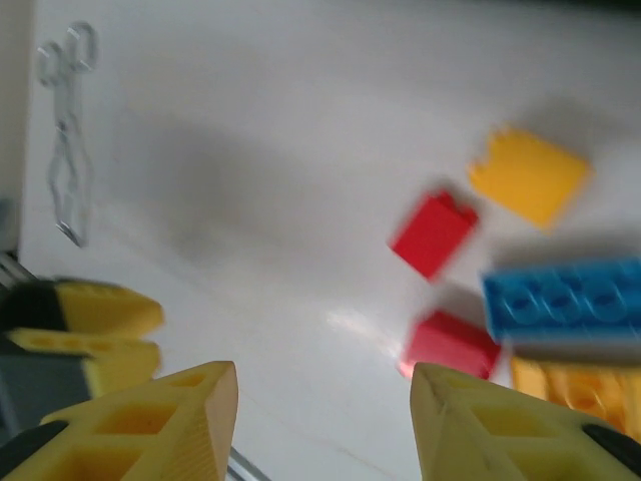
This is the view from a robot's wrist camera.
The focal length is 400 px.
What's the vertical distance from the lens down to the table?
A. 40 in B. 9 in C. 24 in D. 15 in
B

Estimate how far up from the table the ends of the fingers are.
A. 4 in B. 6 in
B

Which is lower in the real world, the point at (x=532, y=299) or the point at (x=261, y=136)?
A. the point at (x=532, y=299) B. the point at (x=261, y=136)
B

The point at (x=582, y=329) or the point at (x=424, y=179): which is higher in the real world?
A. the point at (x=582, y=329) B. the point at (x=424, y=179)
A

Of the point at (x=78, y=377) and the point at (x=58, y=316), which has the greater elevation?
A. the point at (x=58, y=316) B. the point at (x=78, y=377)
B

